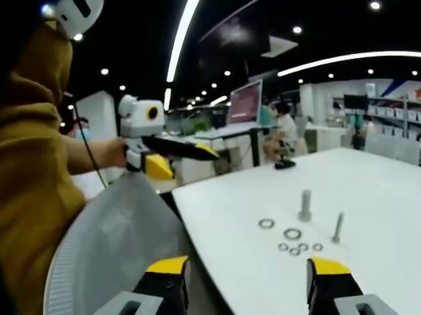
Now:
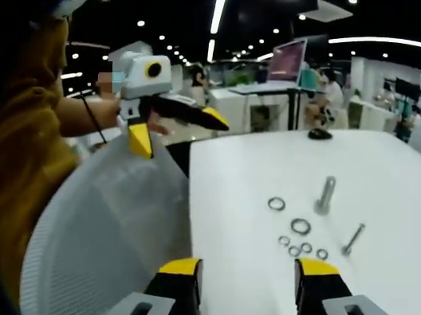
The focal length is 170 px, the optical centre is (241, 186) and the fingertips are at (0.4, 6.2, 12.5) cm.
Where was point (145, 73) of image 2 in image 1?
[146, 115]
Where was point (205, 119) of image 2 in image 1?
[199, 154]
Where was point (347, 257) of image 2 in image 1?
[338, 244]
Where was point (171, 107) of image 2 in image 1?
[167, 146]
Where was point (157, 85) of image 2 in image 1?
[155, 126]
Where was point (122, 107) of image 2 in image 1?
[129, 144]
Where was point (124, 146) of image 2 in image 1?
[133, 181]
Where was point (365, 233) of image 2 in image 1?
[346, 219]
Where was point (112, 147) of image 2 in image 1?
[120, 183]
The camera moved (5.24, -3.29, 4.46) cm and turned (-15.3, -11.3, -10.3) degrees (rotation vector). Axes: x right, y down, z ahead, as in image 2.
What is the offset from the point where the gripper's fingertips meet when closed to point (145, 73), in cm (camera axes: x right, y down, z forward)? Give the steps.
Same point in image 1: (146, 115)
Lens distortion: too large to triangulate
Depth ≈ 16.9 cm
Right of the camera ≈ -13.5 cm
Down from the camera ≈ -15.8 cm
Offset = (right, down, depth) − fingertips = (-13.5, -15.8, 16.9) − (0.4, 6.2, 12.5) = (-13.9, -22.0, 4.4) cm
Is that point where the fingertips would close? no
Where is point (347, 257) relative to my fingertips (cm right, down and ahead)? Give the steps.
Same point in image 1: (338, 244)
Lens distortion: significant, but it mostly cancels in the depth
Corrected for the turn = (338, 244) rotated by (15.3, 11.3, 10.3) degrees = (370, 221)
Shift in y = 221 − 257 = -36 px
Pixels from centre = 221 − 186 = 35 px
Depth = (focal length × move down − pixels from centre × move ahead) / shift = (170 × (-3.29) − 35 × 4.46) / (-36) = (-559.3 − 156.1) / (-36) = -715.4 / (-36) = 19.9 cm
Right of the camera ≈ 15.6 cm
Down from the camera ≈ 10.5 cm
Offset = (right, down, depth) − fingertips = (15.6, 10.5, 19.9) − (0.4, 6.2, 12.5) = (15.2, 4.3, 7.4) cm
Is that point where the fingertips would close? no
